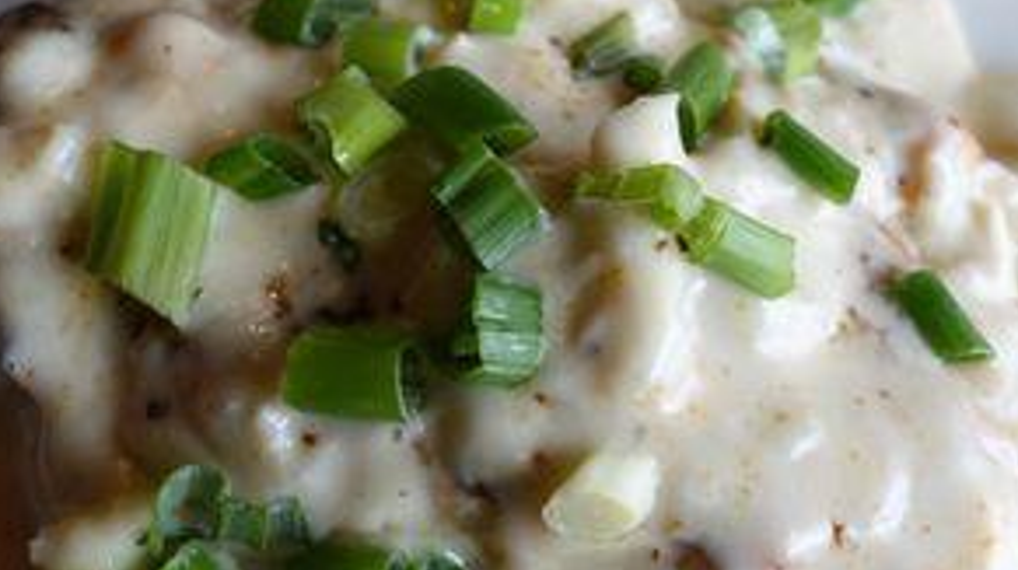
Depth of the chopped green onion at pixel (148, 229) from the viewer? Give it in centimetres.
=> 30.7 cm
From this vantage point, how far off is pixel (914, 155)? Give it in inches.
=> 13.1 in
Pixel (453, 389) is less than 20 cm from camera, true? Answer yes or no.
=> no
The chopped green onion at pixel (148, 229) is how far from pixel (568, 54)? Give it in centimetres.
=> 5.3 cm
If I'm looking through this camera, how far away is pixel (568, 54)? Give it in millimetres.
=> 330 mm
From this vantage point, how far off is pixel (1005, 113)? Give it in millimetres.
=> 365 mm
